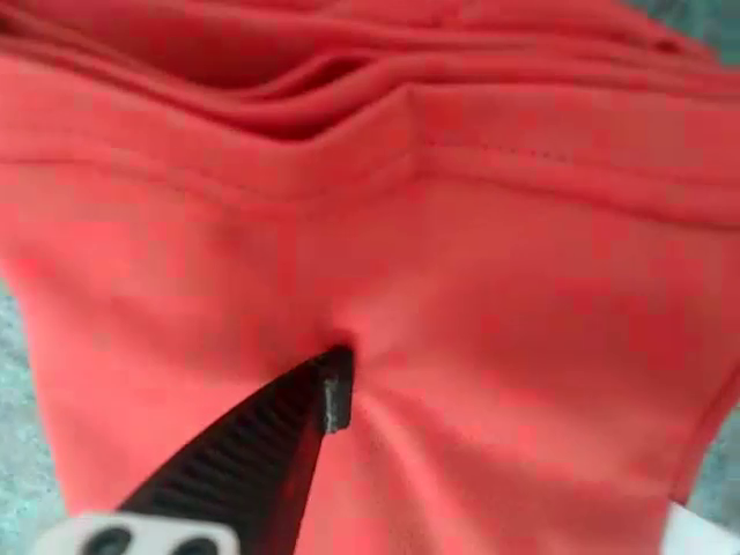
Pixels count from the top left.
Say which is nearer to the lens: the spot at (130, 507) or the spot at (319, 343). Answer in JSON. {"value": "spot at (130, 507)"}
What is the distance between the camera and the spot at (267, 454) (cm)? Answer in JSON. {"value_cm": 9.4}
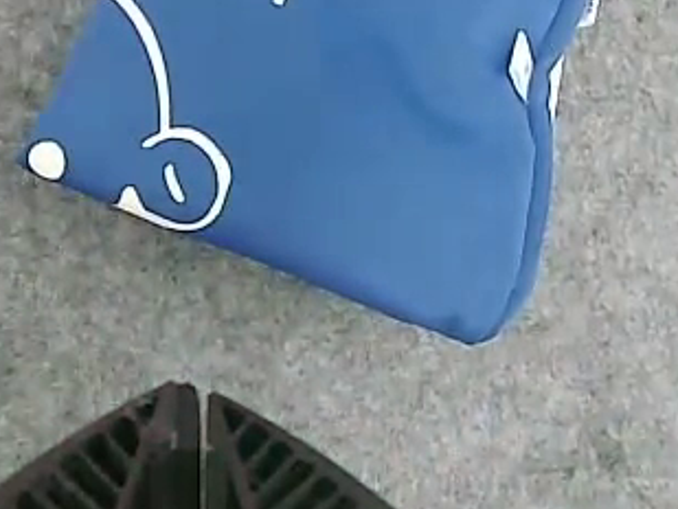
Say which is nearer to the lens: the spot at (481, 477) or the spot at (345, 132). Answer in JSON. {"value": "spot at (345, 132)"}
What is the distance between the camera and the folded blue shirt @ (363, 34) (cm)? Answer in JSON. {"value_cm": 27.9}
